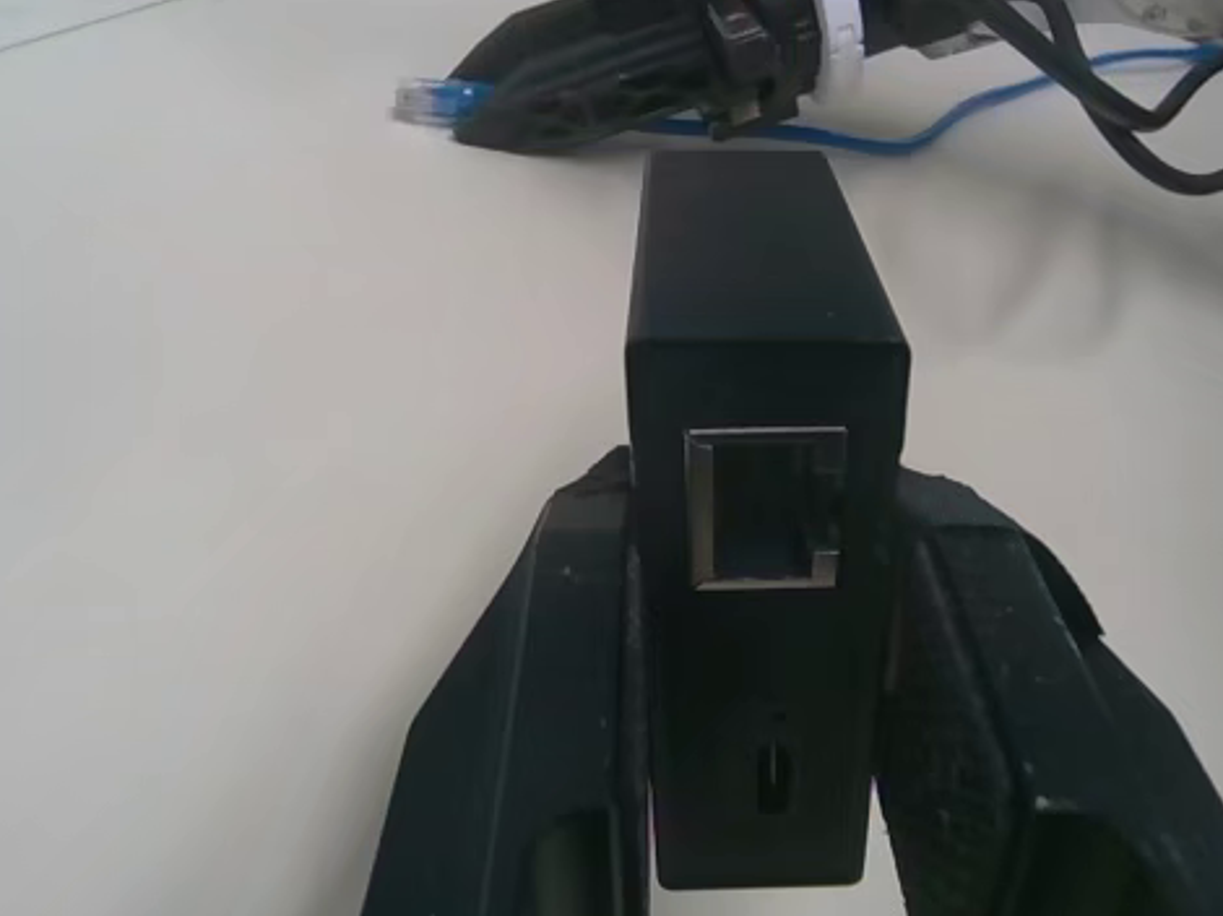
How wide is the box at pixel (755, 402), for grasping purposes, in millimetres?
18

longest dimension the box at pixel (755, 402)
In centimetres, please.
7.1

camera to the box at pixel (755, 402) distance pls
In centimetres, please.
7.3

